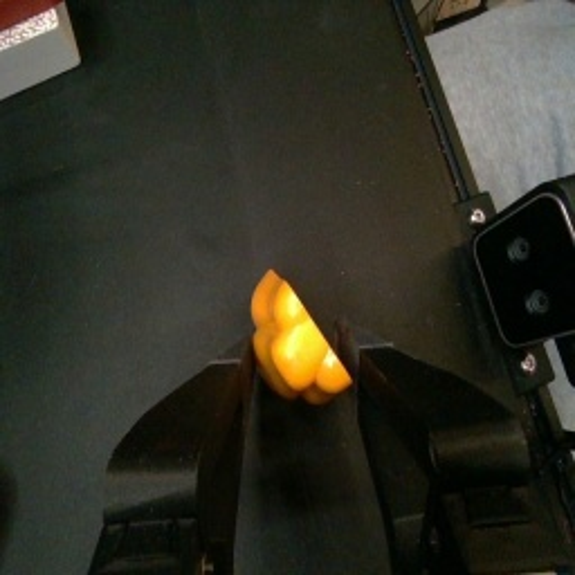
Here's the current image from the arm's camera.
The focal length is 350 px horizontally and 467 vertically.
Operator: what depth is the point at (315, 221) at
Give it in centimetres.
Robot: 18.1cm, roughly.
Operator: What's the spatial distance between the point at (43, 463) and the point at (3, 201)? Give it in centimetres.
Robot: Approximately 10.0cm.
Operator: I'm checking: the point at (329, 472) further than 7.5cm from the camera? Yes or no?
Robot: Yes
Operator: Tell me which of the point at (3, 201) and the point at (542, 86) is more distant from the lens.
Robot: The point at (542, 86) is further.
Operator: depth check: the point at (432, 77) beyond the point at (43, 463)? Yes or no?
Robot: Yes
